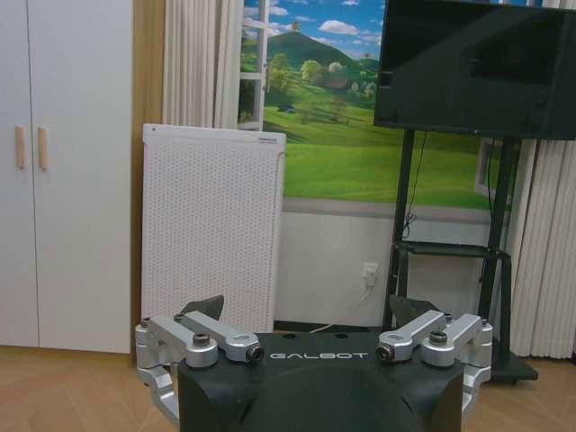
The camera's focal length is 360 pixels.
- Which would the camera see as farther away: the spot at (x=111, y=194) or the spot at (x=368, y=323)?
A) the spot at (x=368, y=323)
B) the spot at (x=111, y=194)
- A)
- How far back from the lens is the spot at (x=145, y=19)?
A) 1.46 m
B) 0.23 m
C) 0.79 m
D) 0.42 m
- A)
- Where along the depth axis is the spot at (x=139, y=122), counting from the camera?
A) 0.76 m
B) 1.48 m
- B)
- Along the viewing direction, how far away is the spot at (x=108, y=131)?
A) 3.07 m
B) 4.53 m
C) 2.07 m
D) 1.40 m
- D)
- Has the spot at (x=307, y=222) got more than 4 m of space between it and the camera?
A) No
B) Yes
- A)
